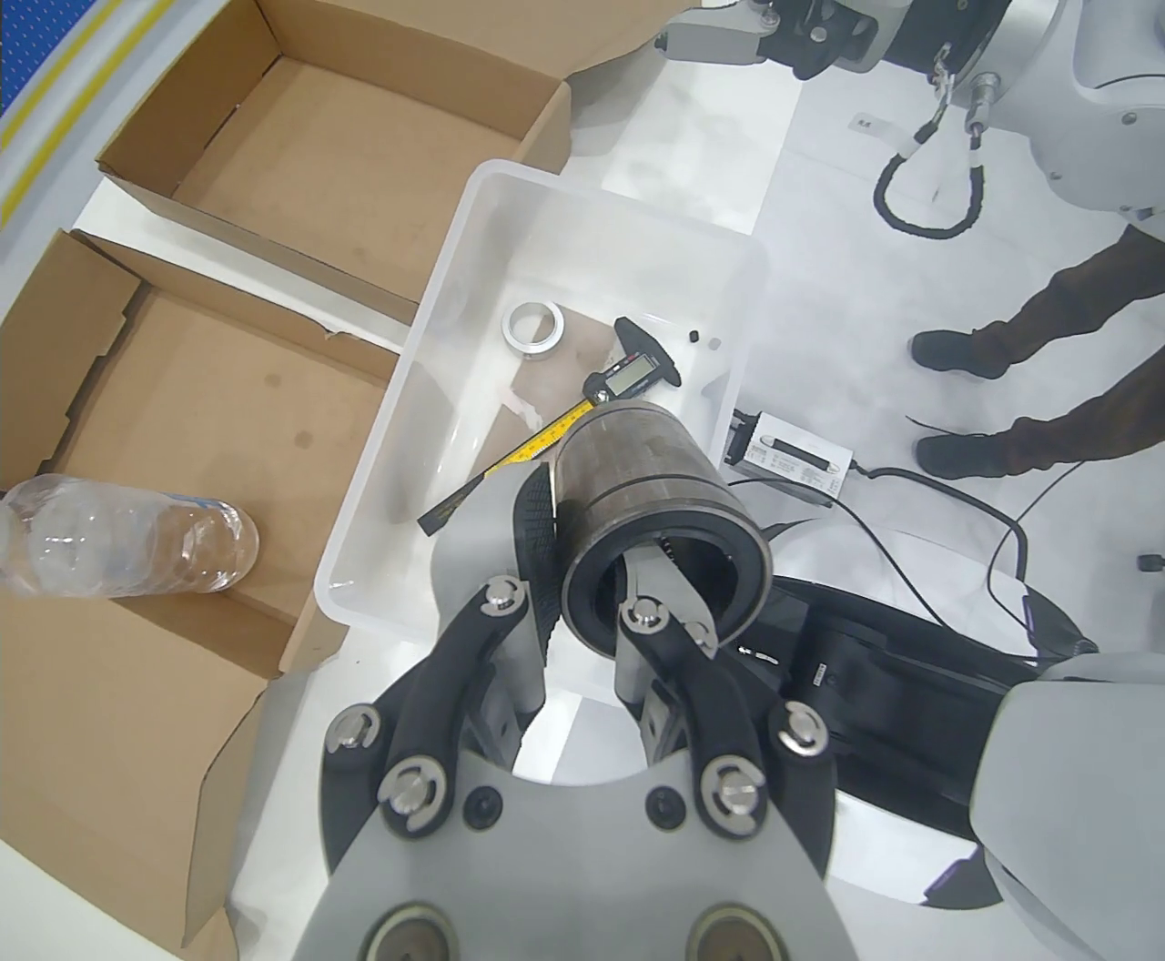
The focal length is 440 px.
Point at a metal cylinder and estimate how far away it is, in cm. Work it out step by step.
Position in the image: (633, 479)
Opposite edges: (558, 532), (750, 518)
Span in the image = sqrt((750 - 558)^2 + (532 - 518)^2) = 193 px
Actual span ≈ 5.1 cm
Distance = focal length * actual span / span in the image = 440 * 5.1 / 193 = 11.6 cm
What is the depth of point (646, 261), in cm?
31.6
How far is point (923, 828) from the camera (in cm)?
64.2
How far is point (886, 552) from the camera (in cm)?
72.3
